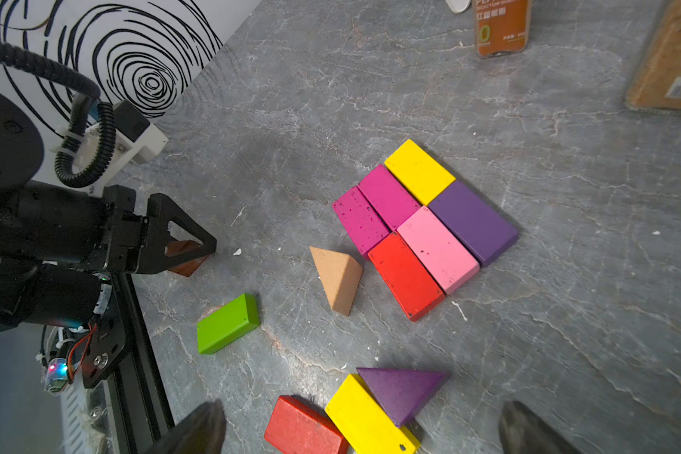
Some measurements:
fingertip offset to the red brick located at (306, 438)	39 mm to the left; 110 mm down; 62 mm forward.
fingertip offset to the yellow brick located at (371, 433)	5 mm to the right; 92 mm down; 54 mm forward.
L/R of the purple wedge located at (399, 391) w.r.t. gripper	Right.
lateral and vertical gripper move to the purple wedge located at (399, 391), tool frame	22 mm to the right; 60 mm down.
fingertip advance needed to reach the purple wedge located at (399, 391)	58 mm.
